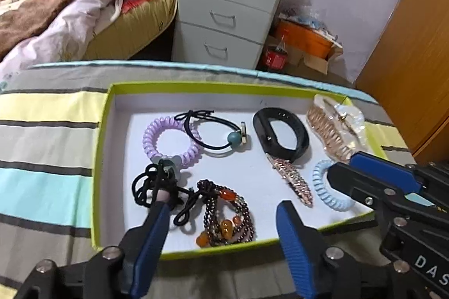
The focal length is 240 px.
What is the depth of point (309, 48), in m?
1.06
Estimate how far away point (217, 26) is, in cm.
89.1
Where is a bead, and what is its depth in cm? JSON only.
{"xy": [221, 135], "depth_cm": 23.1}
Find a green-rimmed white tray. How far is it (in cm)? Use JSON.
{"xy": [102, 149], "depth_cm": 16.7}
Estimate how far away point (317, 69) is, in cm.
106.5
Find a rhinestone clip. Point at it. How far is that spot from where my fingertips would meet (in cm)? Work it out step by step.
Where the fingertips would meet: at (221, 206), depth ≈ 13.1 cm
Rhinestone clip: at (293, 180), depth ≈ 21.1 cm
Forward = object depth - fingertip depth = 21.1 - 13.1 = 8.0 cm
Right of the fingertips ≈ 6.6 cm
Down from the fingertips ≈ -0.2 cm
Total distance = √(forward² + right² + down²) = √(8.0² + 6.6² + (-0.2)²) = 10.4 cm
